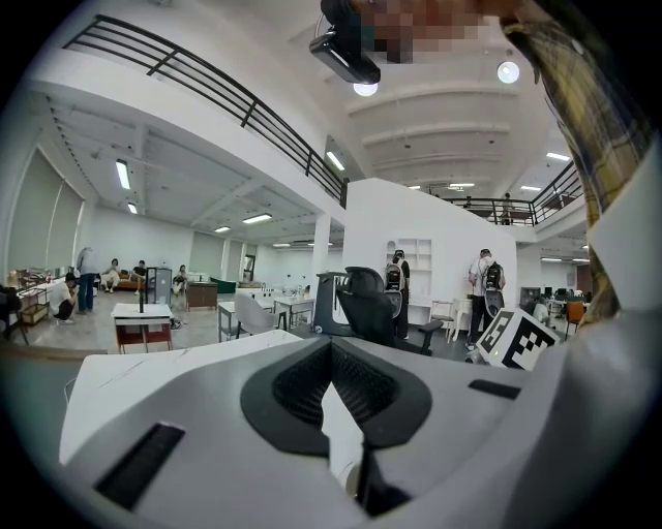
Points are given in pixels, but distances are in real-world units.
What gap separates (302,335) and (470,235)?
155.36 inches

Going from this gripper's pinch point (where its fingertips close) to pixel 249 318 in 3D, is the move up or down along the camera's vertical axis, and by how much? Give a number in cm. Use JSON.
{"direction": "down", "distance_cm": 43.3}

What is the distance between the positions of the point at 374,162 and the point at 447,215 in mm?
4703

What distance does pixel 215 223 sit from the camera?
16.254ft

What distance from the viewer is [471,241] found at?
8.669ft

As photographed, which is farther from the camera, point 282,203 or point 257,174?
point 282,203

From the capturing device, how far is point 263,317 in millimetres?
1231

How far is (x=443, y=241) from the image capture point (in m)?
2.879

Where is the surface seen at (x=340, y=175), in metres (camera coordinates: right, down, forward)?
(0.474, -3.708, 6.042)

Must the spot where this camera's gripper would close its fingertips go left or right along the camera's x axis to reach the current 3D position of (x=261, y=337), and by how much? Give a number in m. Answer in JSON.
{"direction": "left", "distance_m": 0.276}

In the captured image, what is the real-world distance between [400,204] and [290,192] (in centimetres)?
253.7

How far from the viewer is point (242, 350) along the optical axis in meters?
0.431

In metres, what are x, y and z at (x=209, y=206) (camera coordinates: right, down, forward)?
(-3.292, -1.566, 3.523)

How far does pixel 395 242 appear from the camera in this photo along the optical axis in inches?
129.76

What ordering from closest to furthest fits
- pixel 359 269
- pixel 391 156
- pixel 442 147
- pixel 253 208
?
pixel 359 269, pixel 253 208, pixel 442 147, pixel 391 156

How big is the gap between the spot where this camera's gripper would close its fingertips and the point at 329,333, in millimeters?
2636

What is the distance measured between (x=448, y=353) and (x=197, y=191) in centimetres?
587.6

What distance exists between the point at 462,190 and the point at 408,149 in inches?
154.31

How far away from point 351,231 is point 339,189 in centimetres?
152.9

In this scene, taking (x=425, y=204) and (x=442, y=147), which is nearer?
(x=425, y=204)

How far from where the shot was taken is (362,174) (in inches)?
221.06

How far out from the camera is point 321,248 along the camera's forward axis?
339.0 cm

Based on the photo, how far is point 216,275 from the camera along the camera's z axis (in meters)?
6.002

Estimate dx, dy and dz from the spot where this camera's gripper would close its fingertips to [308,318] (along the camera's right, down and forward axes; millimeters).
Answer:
(-474, 1203, 3260)

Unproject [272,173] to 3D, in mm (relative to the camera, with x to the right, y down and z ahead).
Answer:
(-876, -1389, 2130)

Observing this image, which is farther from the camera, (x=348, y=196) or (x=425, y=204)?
(x=348, y=196)

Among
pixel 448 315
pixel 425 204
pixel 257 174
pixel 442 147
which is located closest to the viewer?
pixel 257 174
